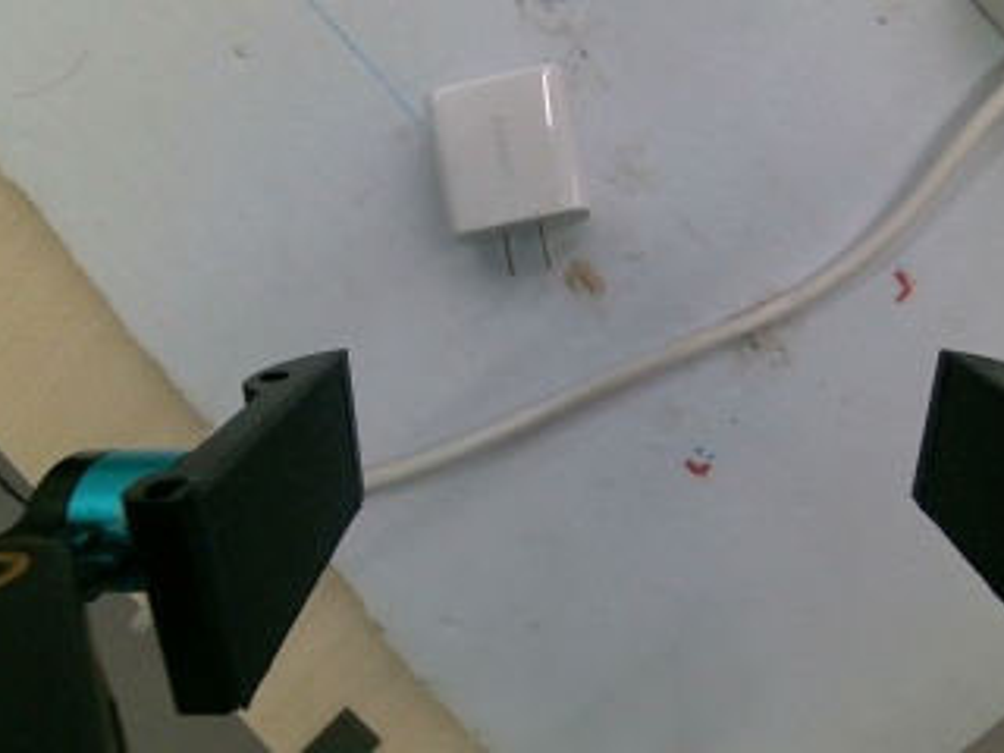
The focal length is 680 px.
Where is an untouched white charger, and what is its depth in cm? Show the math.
Position in the image: (500, 117)
Edge pixels: (444, 184), (574, 160)
Apparent size = sqrt((574 - 444)**2 + (184 - 160)**2) = 132 px
True size ~ 4.3 cm
Depth = focal length * true size / apparent size = 680 * 4.3 / 132 = 22.2 cm
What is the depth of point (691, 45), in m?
0.241
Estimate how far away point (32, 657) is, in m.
0.052
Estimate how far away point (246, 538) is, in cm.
7.4
